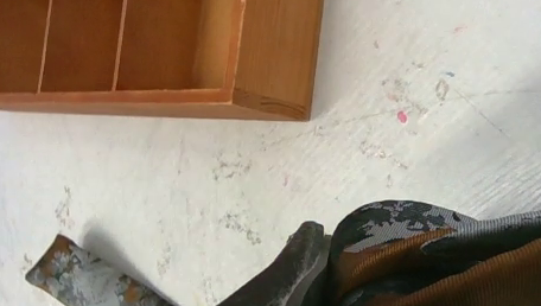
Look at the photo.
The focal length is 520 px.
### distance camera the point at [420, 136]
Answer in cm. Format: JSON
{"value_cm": 20.4}

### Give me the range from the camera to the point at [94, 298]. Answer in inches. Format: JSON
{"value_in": 12.7}

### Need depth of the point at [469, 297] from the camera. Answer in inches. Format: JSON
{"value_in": 3.2}

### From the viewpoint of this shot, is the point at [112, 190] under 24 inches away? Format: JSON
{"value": true}

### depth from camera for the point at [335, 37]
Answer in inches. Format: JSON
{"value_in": 9.5}

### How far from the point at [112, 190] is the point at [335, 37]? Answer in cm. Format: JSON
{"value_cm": 19.6}

